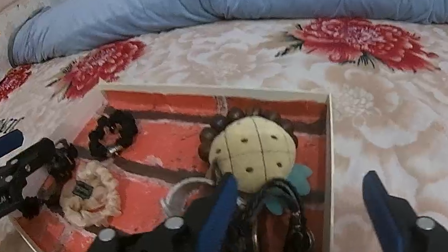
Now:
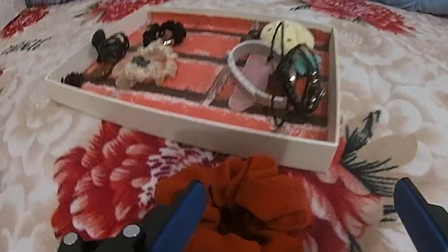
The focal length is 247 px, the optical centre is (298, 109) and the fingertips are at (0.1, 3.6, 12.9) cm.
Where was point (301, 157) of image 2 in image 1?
out of view
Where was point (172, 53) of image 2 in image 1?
[112, 180]
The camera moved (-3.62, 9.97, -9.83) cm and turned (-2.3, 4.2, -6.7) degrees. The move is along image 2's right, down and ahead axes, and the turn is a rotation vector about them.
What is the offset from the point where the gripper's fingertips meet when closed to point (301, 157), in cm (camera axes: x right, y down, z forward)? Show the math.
Same point in image 1: out of view, so can't triangulate
Estimated depth ~ 17.8 cm
Right of the camera = (x - centre x) * depth / focal length = (301 - 298) * 17.8 / 247 = 0.2 cm
Down from the camera = (y - centre y) * depth / focal length = (157 - 109) * 17.8 / 247 = 3.5 cm
Offset = (right, down, depth) - fingertips = (0.2, 3.5, 17.8) - (0.1, 3.6, 12.9) = (0.1, -0.1, 4.9) cm
Between the fingers? no
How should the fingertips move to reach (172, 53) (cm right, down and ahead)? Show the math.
Same point in image 1: (112, 180)
Lens distortion: too large to triangulate
Estimated depth ~ 25.0 cm
Right of the camera ~ -14.4 cm
Down from the camera ~ -6.4 cm
Offset = (right, down, depth) - fingertips = (-14.4, -6.4, 25.0) - (0.1, 3.6, 12.9) = (-14.5, -10.0, 12.1) cm
Between the fingers? no
